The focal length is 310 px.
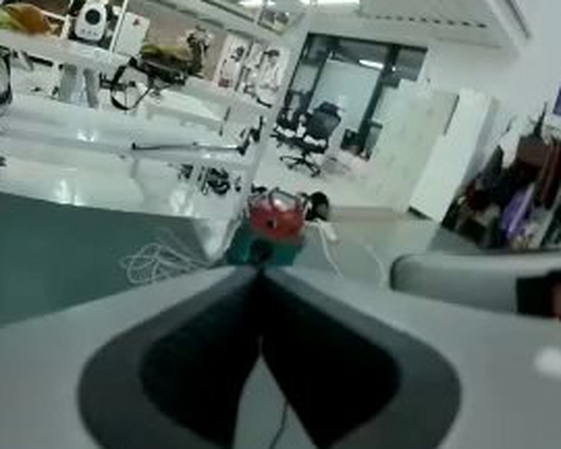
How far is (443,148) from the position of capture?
371.2 cm

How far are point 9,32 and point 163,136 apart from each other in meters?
1.016

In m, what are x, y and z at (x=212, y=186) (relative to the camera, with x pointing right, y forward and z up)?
(-0.654, 3.016, 0.355)

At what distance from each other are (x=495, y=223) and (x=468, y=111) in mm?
1415

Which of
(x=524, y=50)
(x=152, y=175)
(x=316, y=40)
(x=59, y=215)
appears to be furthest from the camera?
(x=316, y=40)

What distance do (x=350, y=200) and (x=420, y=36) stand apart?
2858 mm

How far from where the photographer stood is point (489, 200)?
11.502 ft

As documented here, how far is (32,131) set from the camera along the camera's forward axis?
1.137 meters

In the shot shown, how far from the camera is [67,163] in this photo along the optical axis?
1905 millimetres

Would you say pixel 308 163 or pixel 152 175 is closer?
pixel 152 175

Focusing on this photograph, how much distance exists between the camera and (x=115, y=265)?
4.112 feet

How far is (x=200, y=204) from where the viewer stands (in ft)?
7.409

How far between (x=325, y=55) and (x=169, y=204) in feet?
17.349

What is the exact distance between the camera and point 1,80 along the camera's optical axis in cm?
99.2

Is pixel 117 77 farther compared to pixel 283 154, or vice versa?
pixel 283 154

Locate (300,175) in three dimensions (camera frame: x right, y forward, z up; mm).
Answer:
(292, 4554, 693)

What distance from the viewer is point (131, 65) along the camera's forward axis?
1232 mm

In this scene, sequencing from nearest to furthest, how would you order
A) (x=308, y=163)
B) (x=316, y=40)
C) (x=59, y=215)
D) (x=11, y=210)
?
(x=11, y=210) < (x=59, y=215) < (x=308, y=163) < (x=316, y=40)

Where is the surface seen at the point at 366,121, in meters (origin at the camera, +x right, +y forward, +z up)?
(1.594, 5.382, 1.782)

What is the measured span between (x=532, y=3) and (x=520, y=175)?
232.8 centimetres

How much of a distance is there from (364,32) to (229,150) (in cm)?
463.6

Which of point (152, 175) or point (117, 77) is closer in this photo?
point (117, 77)

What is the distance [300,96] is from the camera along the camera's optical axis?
6.083m
